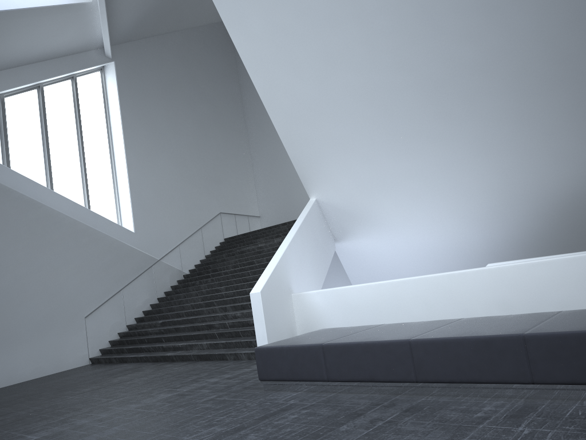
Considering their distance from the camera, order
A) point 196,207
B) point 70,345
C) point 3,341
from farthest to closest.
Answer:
point 196,207, point 70,345, point 3,341

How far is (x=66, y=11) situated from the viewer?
13381mm

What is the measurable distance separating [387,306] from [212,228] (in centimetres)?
1193

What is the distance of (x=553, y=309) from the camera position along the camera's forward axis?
25.6 ft

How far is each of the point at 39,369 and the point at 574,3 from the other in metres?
13.4

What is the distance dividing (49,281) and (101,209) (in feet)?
11.5

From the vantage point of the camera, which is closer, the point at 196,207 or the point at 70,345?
the point at 70,345

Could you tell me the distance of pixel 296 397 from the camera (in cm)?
597

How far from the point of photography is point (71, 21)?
45.8ft

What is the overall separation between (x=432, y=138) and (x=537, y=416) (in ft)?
25.7

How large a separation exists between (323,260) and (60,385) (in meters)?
7.46

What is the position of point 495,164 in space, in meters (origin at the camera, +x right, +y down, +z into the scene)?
(4.30, -1.19, 10.78)

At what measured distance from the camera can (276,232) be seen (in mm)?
18126

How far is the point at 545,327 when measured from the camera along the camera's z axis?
4.66 metres

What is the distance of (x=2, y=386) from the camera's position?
1159cm

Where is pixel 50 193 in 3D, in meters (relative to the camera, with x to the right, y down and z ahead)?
(-6.59, -0.72, 13.78)

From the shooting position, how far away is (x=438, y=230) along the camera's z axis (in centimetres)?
1372

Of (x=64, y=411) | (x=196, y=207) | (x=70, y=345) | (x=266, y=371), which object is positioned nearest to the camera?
(x=266, y=371)

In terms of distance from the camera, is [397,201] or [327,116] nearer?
[327,116]

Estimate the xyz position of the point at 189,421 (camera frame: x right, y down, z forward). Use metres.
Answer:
(-1.15, 2.23, 5.61)

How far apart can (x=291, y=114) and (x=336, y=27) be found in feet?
10.2

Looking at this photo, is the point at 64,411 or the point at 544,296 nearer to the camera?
the point at 64,411

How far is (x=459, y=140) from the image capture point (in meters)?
10.7
